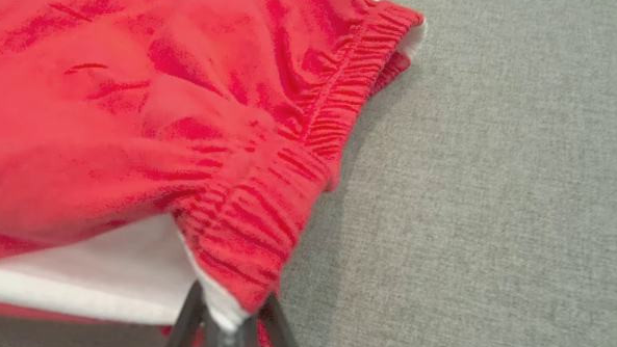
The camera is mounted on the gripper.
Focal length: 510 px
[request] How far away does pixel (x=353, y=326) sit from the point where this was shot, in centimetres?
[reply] 15.0
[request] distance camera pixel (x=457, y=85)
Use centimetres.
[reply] 22.0
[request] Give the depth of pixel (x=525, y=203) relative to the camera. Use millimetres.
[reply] 180
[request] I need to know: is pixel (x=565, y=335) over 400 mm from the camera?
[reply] No.
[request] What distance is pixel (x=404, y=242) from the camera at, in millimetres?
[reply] 169
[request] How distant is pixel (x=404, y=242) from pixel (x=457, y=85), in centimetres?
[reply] 8.0
